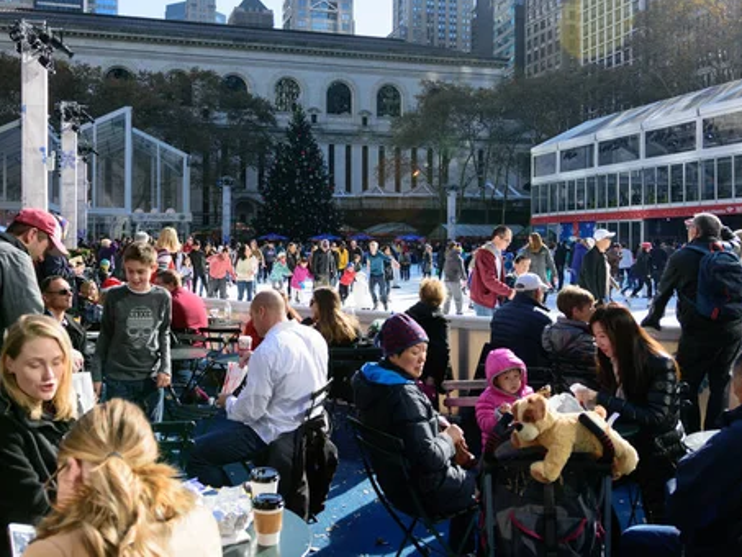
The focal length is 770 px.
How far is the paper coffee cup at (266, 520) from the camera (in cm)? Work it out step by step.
Endpoints: (268, 493), (269, 547)
Actual span ≈ 18.6 cm
Apparent span = √((269 - 268)² + (547 - 493)²) = 54 px
Distance = focal length · actual span / apparent span = 770 · 18.6 / 54 = 265.2 cm
